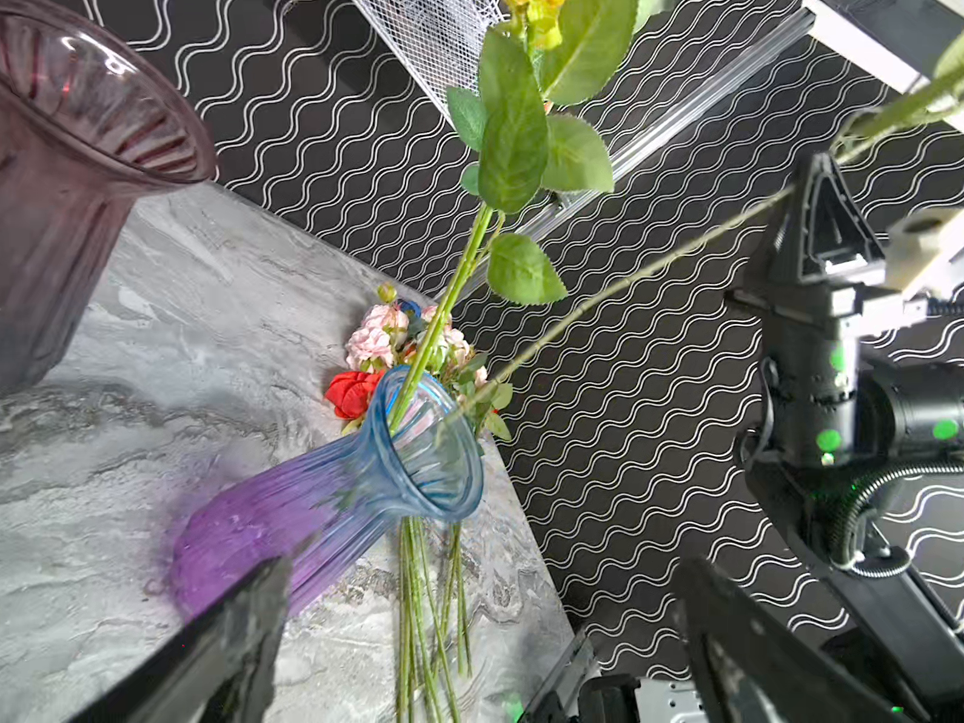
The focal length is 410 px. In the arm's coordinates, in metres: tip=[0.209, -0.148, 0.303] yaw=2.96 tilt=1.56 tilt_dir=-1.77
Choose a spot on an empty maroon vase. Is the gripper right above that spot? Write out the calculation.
Empty maroon vase: pixel (39, 185)
Spot straight below the gripper: below the picture
Offset right in the picture ≈ -0.176 m
Offset up in the picture ≈ 0.139 m
Picture right, in the arm's axes = (cos(yaw), sin(yaw)) = (cos(2.96), sin(2.96)) = (-0.984, 0.181)
Picture up, in the arm's axes = (-sin(yaw), cos(yaw)) = (-0.181, -0.984)
Move = offset right · picture right + offset up · picture up = -0.176 · (-0.984, 0.181) + 0.139 · (-0.181, -0.984) = (0.148, -0.169) m
New position = tip + move = (0.209, -0.148) + (0.148, -0.169) = (0.357, -0.317) m
Distance to move = √(0.148² + (-0.169)²) = 0.225 m
Lined up (within 0.02 m)? 0.225 ≥ 0.02, so no
